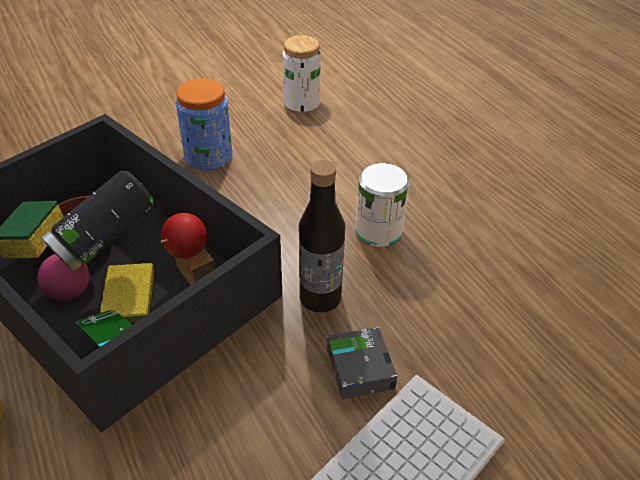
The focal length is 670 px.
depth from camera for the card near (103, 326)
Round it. Approximately 85 centimetres.
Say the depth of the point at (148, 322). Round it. Approximately 76 centimetres.
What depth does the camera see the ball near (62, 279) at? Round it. Approximately 89 centimetres.
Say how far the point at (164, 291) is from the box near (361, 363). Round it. Approximately 31 centimetres.
